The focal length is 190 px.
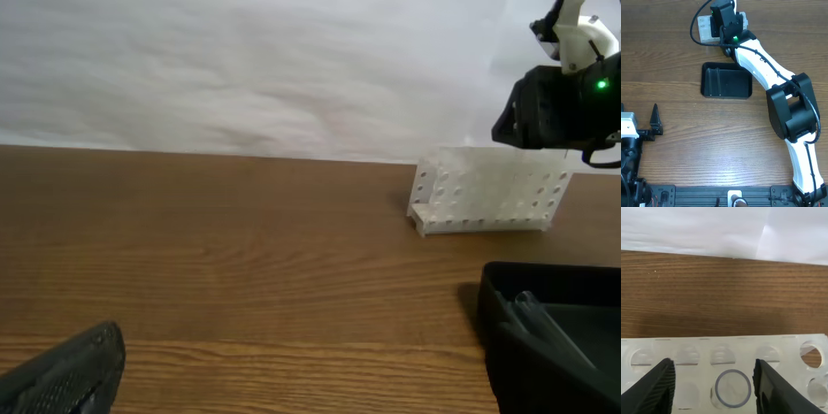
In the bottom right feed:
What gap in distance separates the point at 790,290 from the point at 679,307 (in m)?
0.154

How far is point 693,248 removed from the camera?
0.918 ft

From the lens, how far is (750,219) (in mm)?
230

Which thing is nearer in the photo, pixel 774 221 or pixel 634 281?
pixel 774 221

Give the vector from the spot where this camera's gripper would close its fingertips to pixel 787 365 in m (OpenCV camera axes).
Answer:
(0.048, 0.007, 0.032)

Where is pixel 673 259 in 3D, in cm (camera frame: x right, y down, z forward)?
(-7.9, -7.9, 28.5)

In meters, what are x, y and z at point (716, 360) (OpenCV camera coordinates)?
(-0.006, 0.035, 0.129)

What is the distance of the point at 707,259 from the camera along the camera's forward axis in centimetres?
28.5

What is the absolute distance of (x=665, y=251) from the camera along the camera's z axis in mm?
287

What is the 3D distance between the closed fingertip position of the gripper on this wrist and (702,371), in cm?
3.3

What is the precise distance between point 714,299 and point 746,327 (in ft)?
0.189

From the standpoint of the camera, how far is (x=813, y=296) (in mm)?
262

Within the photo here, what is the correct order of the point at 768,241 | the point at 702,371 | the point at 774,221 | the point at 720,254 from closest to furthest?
the point at 702,371
the point at 774,221
the point at 768,241
the point at 720,254

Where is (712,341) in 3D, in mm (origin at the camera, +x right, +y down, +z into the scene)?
(-9, 22, 133)

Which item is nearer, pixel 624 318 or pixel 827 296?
pixel 624 318

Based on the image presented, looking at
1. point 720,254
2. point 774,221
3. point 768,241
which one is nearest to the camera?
point 774,221

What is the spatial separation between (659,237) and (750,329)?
0.184 m

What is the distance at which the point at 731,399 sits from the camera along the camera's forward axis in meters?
0.123

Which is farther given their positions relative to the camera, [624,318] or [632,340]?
[624,318]

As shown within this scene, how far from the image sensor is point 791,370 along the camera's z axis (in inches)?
5.05

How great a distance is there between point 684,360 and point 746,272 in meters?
0.184

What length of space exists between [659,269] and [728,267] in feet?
0.338

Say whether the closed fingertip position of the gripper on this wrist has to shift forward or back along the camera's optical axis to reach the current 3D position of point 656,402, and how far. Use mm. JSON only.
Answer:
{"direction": "back", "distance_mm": 32}

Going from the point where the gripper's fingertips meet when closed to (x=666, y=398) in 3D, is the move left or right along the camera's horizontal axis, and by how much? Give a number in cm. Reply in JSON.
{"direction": "left", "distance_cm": 1.9}

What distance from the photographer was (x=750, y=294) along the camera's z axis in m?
0.260

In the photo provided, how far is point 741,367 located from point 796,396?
0.066 m

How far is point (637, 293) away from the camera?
0.842 feet
